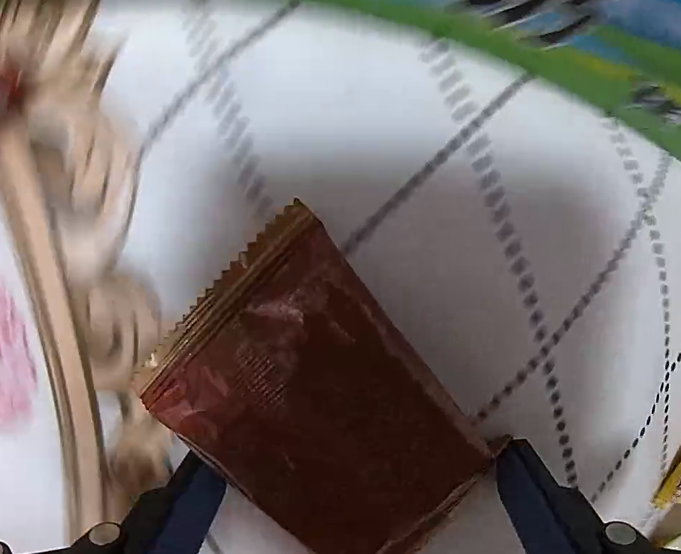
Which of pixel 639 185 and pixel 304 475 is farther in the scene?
pixel 639 185

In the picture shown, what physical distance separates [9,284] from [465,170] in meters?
0.111

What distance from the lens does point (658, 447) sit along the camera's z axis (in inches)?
4.17

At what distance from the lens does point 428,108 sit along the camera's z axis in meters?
0.098

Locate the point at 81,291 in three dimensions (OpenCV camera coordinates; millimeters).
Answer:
(-57, 2, 85)

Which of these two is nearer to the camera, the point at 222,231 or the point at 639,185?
the point at 222,231

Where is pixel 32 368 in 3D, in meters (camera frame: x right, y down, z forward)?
(-0.072, 0.019, 0.082)

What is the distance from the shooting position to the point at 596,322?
0.338 ft

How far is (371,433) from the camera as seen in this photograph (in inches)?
3.40

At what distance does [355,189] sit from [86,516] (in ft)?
0.329

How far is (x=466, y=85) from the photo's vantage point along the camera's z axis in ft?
0.328

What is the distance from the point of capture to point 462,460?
91 mm

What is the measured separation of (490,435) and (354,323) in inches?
1.78

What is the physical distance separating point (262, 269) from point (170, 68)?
0.053 metres

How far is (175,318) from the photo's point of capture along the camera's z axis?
0.087 metres

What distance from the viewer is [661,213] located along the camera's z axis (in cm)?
11.2

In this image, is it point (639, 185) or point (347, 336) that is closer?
point (347, 336)
